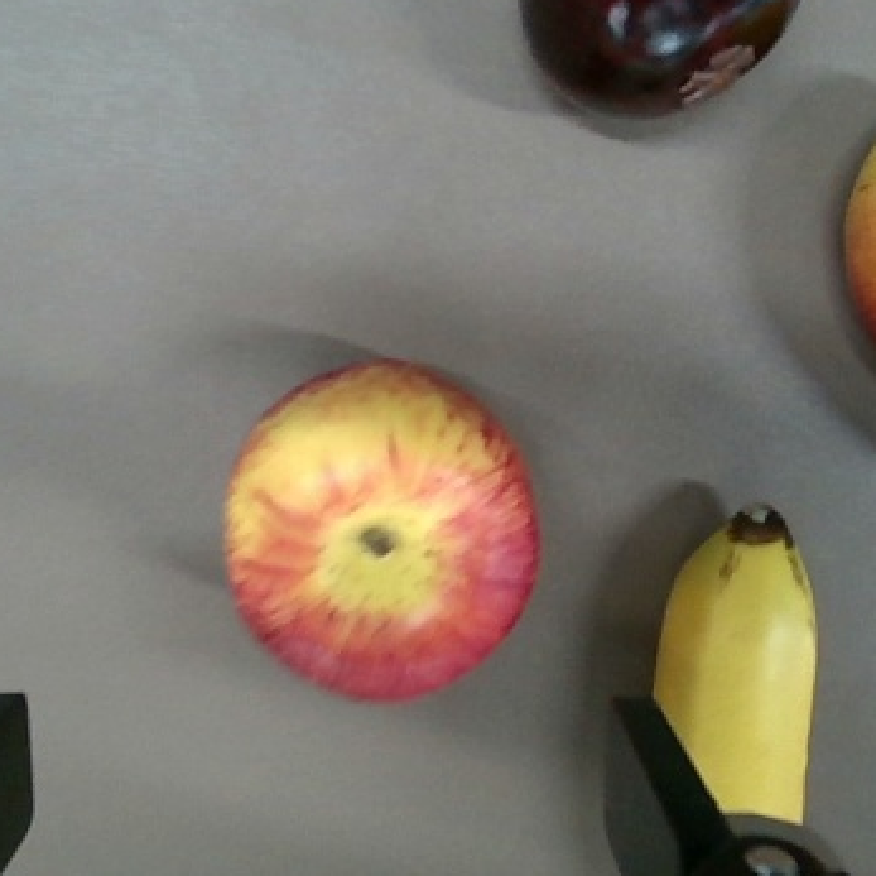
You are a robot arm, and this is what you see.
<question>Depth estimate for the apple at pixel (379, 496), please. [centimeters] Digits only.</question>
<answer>20.4</answer>
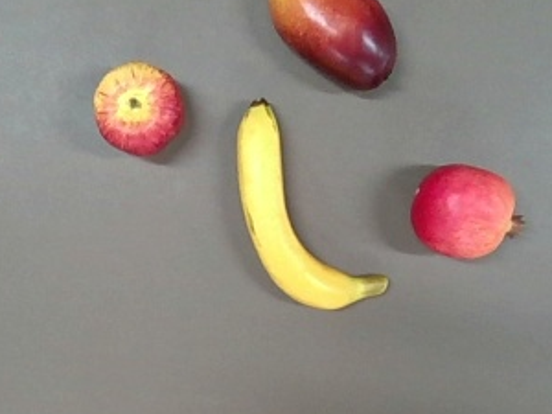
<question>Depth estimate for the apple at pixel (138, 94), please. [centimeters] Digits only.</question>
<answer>54.7</answer>
